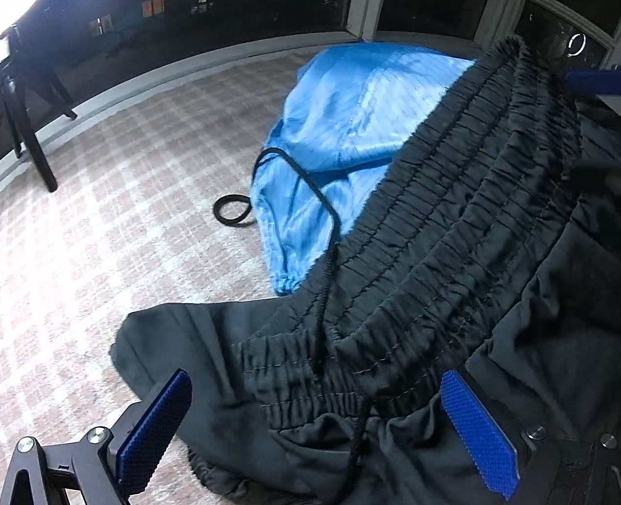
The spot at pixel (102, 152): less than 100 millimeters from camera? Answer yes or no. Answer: no
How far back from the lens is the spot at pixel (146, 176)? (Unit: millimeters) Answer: 305 millimeters, roughly.
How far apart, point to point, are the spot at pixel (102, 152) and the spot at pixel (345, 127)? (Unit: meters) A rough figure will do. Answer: The distance is about 0.33 meters.
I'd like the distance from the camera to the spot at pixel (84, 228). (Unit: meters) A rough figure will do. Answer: Somewhere near 0.26 meters.
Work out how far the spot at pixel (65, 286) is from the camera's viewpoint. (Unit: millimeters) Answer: About 229 millimeters.
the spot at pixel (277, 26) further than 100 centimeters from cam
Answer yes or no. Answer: no
